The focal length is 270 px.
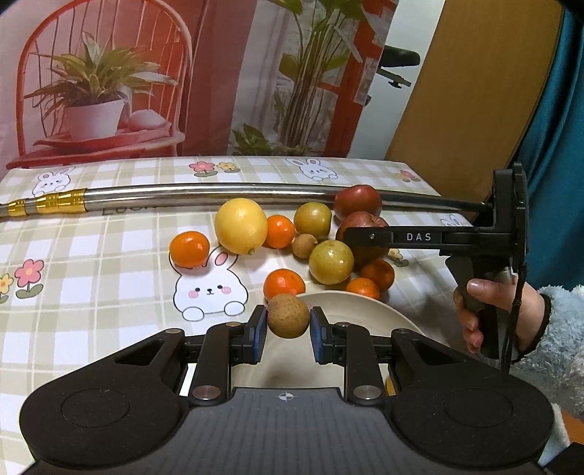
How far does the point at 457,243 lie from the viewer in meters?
0.20

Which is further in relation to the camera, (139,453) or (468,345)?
(468,345)

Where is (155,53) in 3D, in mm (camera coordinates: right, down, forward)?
(-262, -381, 394)

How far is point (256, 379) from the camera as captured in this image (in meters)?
0.19

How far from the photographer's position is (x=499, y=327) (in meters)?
0.18

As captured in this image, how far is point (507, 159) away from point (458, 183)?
0.16 m

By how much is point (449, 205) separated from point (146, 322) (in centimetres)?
54.9

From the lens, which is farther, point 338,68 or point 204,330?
point 338,68

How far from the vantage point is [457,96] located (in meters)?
0.50

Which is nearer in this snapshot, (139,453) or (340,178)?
(139,453)

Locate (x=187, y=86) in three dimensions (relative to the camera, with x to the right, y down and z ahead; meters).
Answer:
(-0.214, -0.338, 0.481)

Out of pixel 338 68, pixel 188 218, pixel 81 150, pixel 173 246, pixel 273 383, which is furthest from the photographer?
pixel 338 68

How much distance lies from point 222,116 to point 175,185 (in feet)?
1.15

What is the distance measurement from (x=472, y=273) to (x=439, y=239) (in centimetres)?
4.5

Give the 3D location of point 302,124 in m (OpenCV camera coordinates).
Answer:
(0.036, -0.319, 0.671)

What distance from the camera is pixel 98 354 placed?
16.8 cm

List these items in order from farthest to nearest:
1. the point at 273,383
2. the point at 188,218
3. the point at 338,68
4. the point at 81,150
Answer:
the point at 338,68, the point at 81,150, the point at 188,218, the point at 273,383

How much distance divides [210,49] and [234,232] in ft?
1.46

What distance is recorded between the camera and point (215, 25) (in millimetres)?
406

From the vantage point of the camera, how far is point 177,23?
1.205ft

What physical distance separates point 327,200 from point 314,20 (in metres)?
0.46

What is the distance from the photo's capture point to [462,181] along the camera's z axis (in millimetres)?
591

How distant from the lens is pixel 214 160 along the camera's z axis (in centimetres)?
43.3
